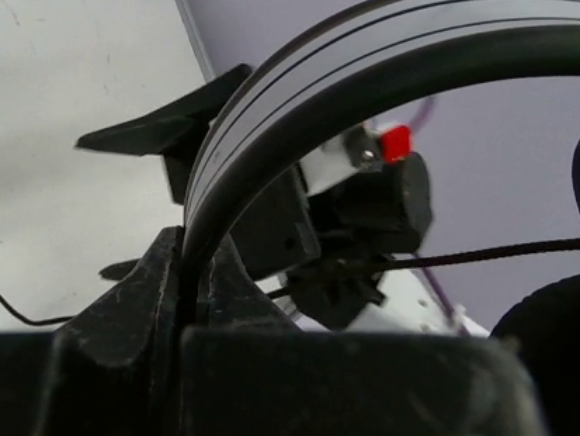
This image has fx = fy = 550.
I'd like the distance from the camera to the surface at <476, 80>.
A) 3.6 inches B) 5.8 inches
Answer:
A
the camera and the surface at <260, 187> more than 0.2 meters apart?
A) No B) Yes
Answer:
A
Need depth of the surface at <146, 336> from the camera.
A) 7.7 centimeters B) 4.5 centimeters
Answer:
A
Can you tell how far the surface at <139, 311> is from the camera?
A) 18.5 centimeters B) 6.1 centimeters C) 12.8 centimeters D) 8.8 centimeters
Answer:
D
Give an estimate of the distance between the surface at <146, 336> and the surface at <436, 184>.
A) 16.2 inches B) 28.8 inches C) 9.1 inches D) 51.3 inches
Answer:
B
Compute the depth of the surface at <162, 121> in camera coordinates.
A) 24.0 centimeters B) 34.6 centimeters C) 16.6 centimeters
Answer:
B
